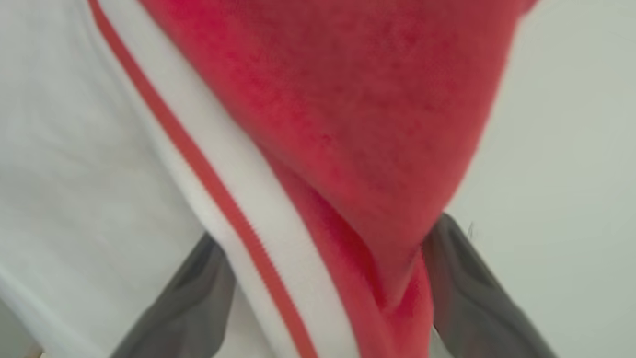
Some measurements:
Straight-line distance, the spot at pixel [526, 134] to the spot at pixel [597, 122]? I need it in inches.
4.0
i need the depth for the spot at pixel [597, 122]
I need it in inches.
25.1
I want to know how far the spot at pixel [551, 98] is from the camera. I need it in inches.
27.2
Estimate, in the real 3D scene, the distance from the spot at pixel [527, 212] to the spot at pixel [593, 35]. I need it in inches.
10.0
Which one is more in the foreground, the spot at pixel [527, 212] or the spot at pixel [628, 128]?
spot at pixel [628, 128]
